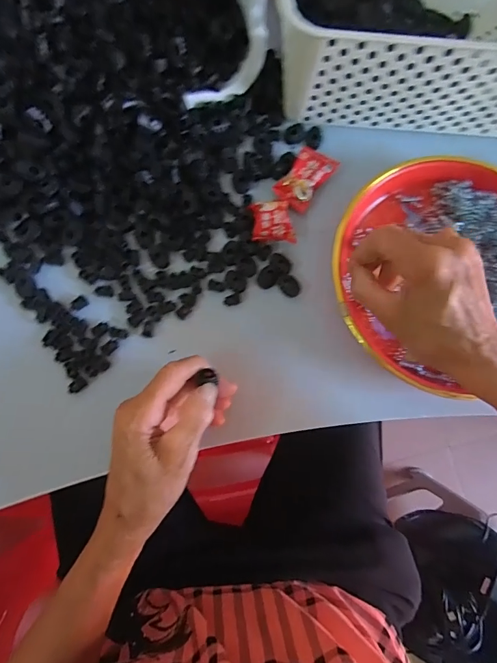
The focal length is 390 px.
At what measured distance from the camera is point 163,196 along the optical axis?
34.1 cm

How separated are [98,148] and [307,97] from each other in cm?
19.1

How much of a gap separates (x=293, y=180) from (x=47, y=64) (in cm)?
22.5

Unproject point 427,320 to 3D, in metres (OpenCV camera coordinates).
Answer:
(0.119, -0.008, 0.257)

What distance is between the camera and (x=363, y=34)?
0.936ft

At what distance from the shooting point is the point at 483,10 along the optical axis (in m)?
0.44

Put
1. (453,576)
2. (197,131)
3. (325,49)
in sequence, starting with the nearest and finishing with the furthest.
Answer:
(325,49) < (197,131) < (453,576)

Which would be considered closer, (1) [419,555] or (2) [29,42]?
(2) [29,42]

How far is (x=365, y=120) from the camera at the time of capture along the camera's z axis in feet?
1.24

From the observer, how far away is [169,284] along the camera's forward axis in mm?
344

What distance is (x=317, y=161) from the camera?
371 mm

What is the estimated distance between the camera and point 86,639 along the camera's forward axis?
0.908 feet

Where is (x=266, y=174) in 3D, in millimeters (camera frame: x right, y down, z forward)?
(17, -149, 368)

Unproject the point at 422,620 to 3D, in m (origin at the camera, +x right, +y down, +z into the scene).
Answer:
(0.290, 0.481, 0.644)

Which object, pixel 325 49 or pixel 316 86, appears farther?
pixel 316 86

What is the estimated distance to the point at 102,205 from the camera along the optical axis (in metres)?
0.34

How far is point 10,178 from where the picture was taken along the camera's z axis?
1.054ft

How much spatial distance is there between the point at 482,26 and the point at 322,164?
0.955 feet

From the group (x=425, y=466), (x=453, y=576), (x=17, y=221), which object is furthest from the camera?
(x=425, y=466)

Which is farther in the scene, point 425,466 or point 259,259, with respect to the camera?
point 425,466

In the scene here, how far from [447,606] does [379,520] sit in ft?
1.03

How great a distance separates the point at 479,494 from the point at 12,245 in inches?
45.34

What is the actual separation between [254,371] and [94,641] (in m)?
0.23
